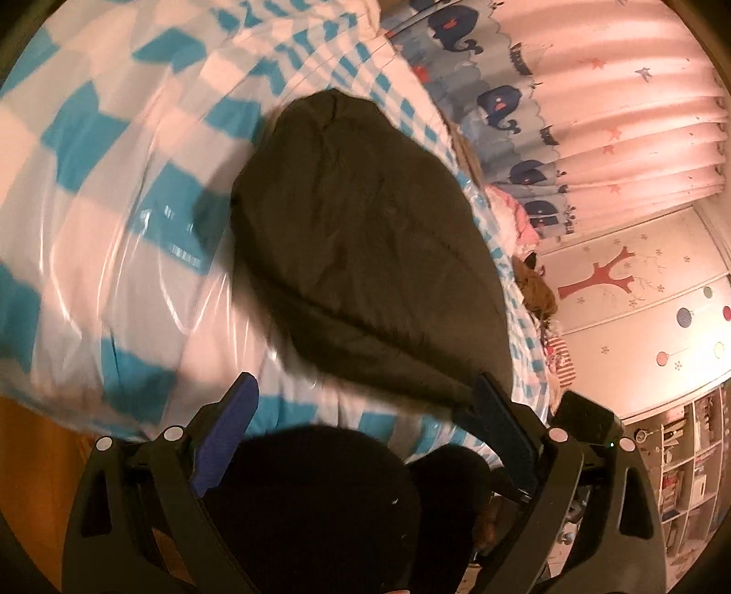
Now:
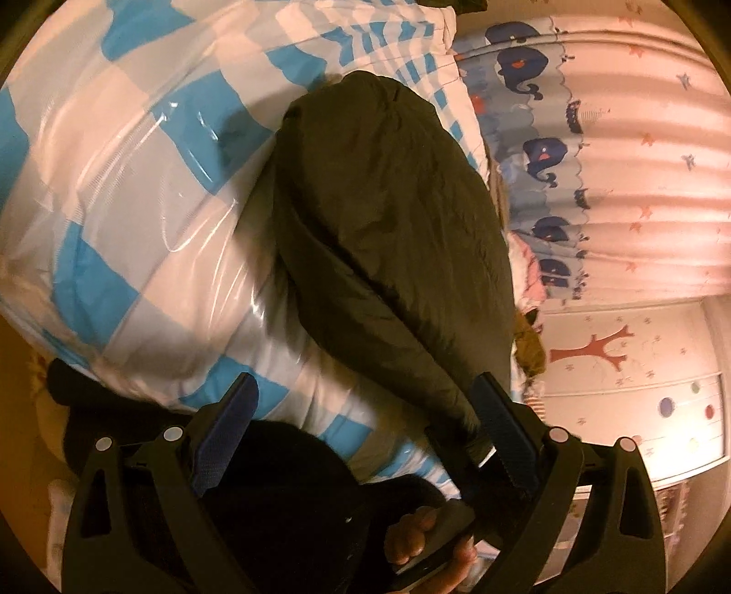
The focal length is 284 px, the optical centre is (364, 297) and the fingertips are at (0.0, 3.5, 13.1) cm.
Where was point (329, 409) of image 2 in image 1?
[355, 410]
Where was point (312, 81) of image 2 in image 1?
[254, 128]
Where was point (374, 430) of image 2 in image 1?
[400, 417]
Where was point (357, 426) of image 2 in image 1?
[383, 417]
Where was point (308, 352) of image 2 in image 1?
[322, 375]
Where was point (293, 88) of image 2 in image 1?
[238, 146]
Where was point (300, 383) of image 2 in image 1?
[324, 398]
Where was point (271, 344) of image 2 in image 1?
[291, 377]
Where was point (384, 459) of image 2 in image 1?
[417, 436]
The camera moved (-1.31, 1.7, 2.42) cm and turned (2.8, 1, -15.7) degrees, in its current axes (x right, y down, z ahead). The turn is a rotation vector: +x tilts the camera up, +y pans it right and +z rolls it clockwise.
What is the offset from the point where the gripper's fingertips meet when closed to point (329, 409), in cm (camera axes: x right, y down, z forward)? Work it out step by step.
Same point in image 1: (355, 410)
Lens distortion: too large to triangulate
Estimated depth ~ 17.7 cm
Right of the camera ~ -2.3 cm
Down from the camera ~ 7.5 cm
Offset = (right, down, depth) - fingertips = (-2.3, 7.5, 17.7) - (0.0, 3.5, 13.1) = (-2.3, 4.0, 4.6) cm
Is that point where the fingertips would close? no
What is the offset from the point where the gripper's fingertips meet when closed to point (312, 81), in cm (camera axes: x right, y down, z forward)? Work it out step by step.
Same point in image 1: (254, 128)
Lens distortion: too large to triangulate
Estimated depth ~ 16.3 cm
Right of the camera ~ -3.8 cm
Down from the camera ~ -16.0 cm
Offset = (right, down, depth) - fingertips = (-3.8, -16.0, 16.3) - (0.0, 3.5, 13.1) = (-3.8, -19.5, 3.2) cm
Is that point where the fingertips would close? no
